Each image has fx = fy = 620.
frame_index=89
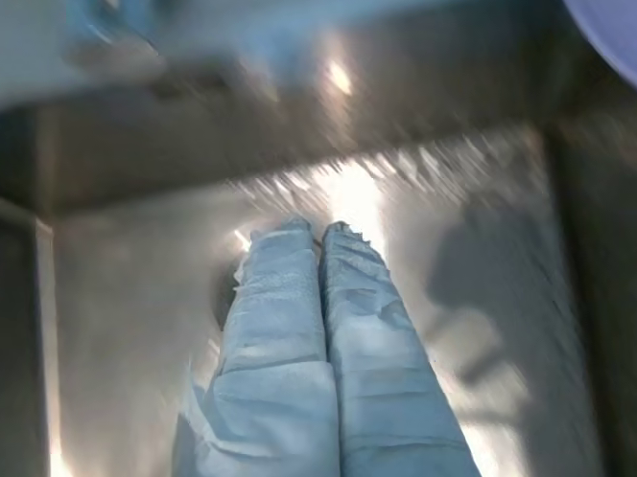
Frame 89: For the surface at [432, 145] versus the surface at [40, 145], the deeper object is the surface at [432, 145].
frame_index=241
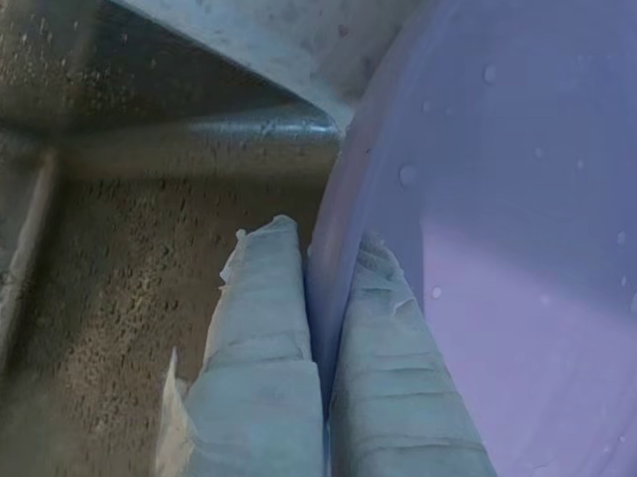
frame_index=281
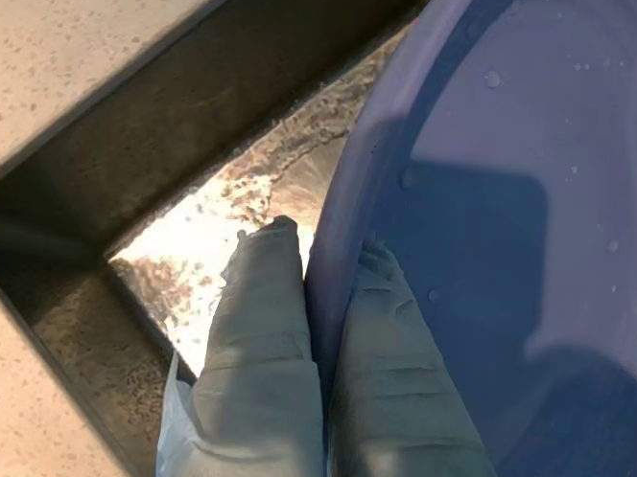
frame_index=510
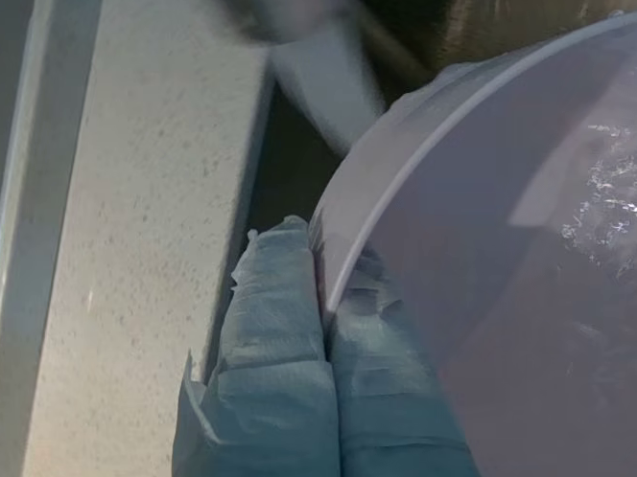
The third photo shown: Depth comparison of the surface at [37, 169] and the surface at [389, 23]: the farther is the surface at [389, 23].
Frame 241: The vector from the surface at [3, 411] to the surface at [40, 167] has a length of 5.0 inches.
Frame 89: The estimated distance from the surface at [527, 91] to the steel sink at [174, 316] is 13.6 inches.
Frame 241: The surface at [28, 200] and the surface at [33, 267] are 1.4 inches apart.
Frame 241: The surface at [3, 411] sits 11.5 inches from the camera.
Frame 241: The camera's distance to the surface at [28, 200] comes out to 12.0 inches.
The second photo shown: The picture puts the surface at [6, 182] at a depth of 11.8 inches.
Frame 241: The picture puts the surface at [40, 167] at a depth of 12.3 inches.
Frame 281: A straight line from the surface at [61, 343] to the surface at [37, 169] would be 3.9 inches long.
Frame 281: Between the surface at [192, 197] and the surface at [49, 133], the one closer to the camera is the surface at [49, 133].
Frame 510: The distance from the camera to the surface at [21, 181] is 16.0 inches.
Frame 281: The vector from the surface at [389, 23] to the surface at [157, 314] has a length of 12.5 inches.
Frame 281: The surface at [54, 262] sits 16.6 inches from the camera.
